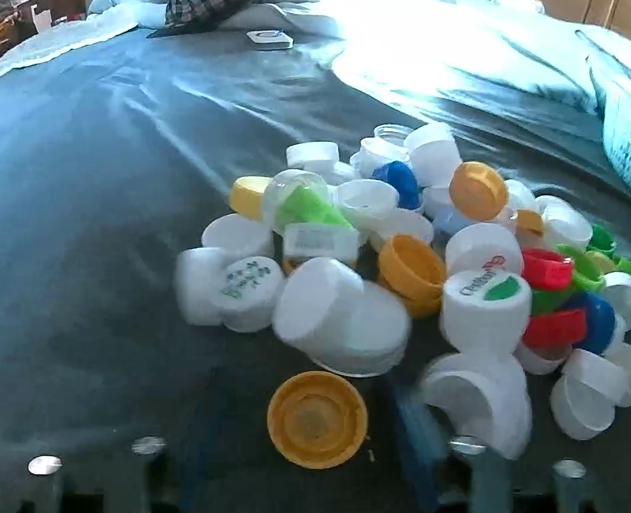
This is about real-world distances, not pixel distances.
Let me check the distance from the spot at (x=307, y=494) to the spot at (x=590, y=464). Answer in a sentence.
distance from the spot at (x=307, y=494) to the spot at (x=590, y=464) is roughly 11.0 cm
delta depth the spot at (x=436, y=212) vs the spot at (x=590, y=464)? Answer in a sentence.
The distance from the camera to the spot at (x=436, y=212) exceeds that to the spot at (x=590, y=464) by 9.3 cm.
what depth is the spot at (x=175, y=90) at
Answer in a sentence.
The distance between the lens and the spot at (x=175, y=90) is 34.2 cm.
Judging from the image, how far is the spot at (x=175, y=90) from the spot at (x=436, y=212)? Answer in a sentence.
The spot at (x=436, y=212) lies at a distance from the spot at (x=175, y=90) of about 30.4 cm.
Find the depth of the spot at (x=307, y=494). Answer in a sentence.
Measured from the camera, the spot at (x=307, y=494) is 9.4 cm away.
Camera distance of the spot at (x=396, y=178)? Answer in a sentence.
Relative to the camera, the spot at (x=396, y=178) sits at a depth of 18.6 cm.
